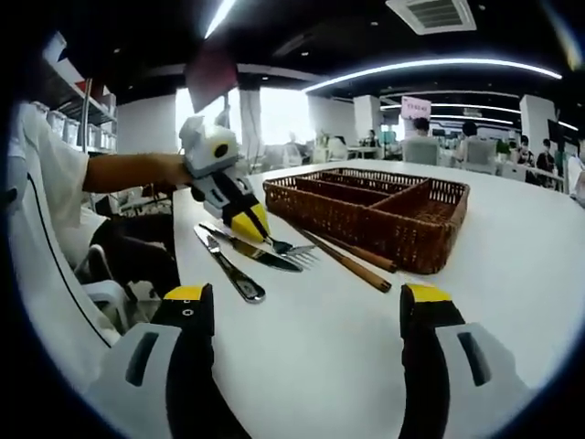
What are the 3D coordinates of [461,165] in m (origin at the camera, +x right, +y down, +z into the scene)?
(1.932, -0.453, 1.749)

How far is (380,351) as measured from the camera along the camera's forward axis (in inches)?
3.48

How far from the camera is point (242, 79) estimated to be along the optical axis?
3.999m

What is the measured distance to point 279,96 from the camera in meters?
4.605

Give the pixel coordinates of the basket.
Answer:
(375, 209)

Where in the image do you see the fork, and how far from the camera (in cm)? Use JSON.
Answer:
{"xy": [292, 247], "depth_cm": 23.4}

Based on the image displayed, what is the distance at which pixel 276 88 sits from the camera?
451.0 cm

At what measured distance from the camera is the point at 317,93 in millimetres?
5160

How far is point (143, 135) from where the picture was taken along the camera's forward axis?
10.045 ft

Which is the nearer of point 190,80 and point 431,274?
point 431,274

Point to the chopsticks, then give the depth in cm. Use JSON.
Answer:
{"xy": [350, 262], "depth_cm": 18.4}

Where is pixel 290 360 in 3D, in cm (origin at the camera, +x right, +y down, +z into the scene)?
(-0.8, 9.8, 9.0)

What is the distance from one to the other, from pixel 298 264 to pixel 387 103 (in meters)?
6.554

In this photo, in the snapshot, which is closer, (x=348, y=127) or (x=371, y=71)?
(x=371, y=71)

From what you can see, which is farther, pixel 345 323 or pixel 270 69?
pixel 270 69

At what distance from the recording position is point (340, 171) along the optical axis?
523 millimetres

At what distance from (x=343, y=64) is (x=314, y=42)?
4.031ft

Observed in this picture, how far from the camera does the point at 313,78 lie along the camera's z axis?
13.903ft

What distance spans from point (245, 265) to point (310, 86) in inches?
226.20

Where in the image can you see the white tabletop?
(512, 265)

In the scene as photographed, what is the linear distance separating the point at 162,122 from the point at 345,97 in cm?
548.5
